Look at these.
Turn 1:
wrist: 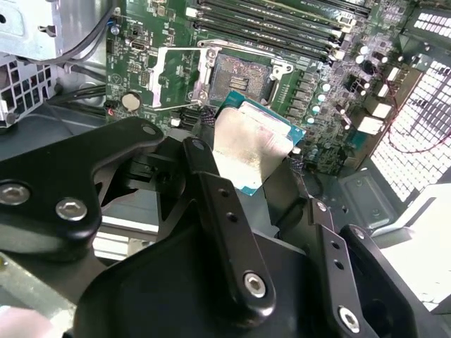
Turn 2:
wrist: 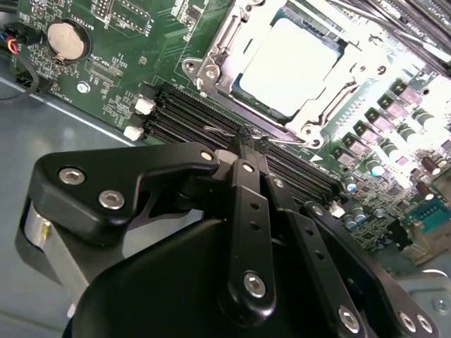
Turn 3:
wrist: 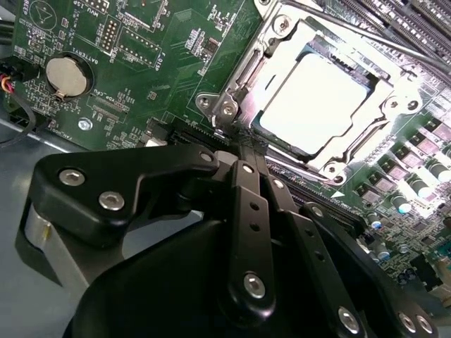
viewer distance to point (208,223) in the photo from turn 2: 8.6 centimeters
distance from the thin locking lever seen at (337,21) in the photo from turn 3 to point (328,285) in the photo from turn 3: 11.1 centimeters
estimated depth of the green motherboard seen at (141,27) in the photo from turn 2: 15.3 centimeters
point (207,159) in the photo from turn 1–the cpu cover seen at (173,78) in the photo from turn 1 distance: 22.7 centimeters
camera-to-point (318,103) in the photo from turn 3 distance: 13.8 centimeters
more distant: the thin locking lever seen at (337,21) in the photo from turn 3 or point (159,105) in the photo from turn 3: point (159,105) in the photo from turn 3
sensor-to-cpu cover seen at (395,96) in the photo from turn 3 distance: 13.8 centimeters
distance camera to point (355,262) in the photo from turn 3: 9.3 centimeters
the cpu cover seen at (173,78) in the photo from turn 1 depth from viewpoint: 30.4 centimeters
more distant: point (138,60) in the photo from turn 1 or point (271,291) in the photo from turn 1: point (138,60) in the photo from turn 1
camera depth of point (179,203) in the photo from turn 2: 10.8 centimeters
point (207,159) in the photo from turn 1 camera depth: 10.4 centimeters
